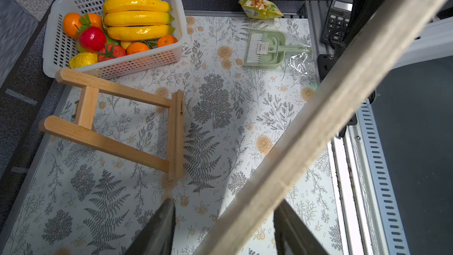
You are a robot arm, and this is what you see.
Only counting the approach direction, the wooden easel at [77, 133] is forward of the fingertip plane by 5.9 inches.
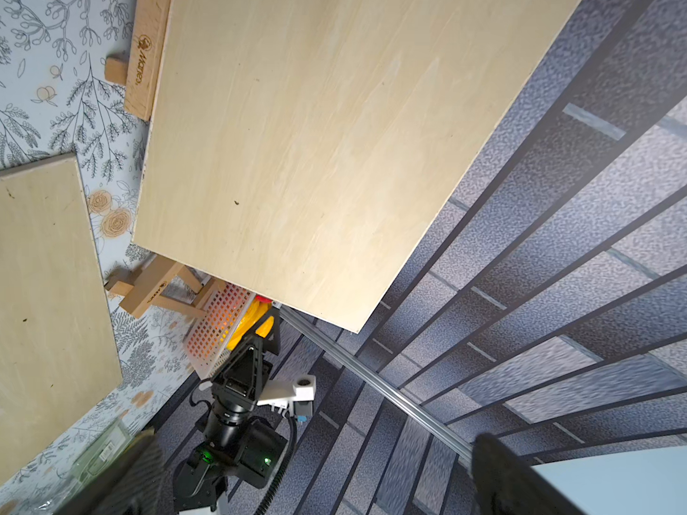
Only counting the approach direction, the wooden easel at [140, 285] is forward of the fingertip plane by 13.3 inches.
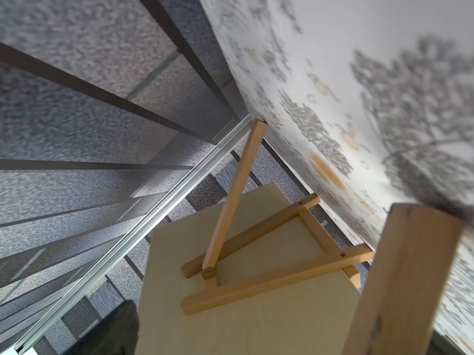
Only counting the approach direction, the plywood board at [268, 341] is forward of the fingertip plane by 4.4 inches.
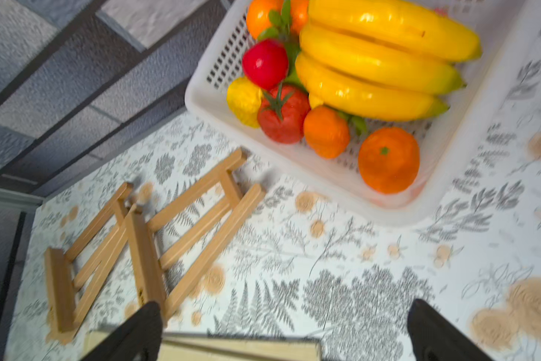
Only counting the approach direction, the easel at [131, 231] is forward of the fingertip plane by 10.6 inches.
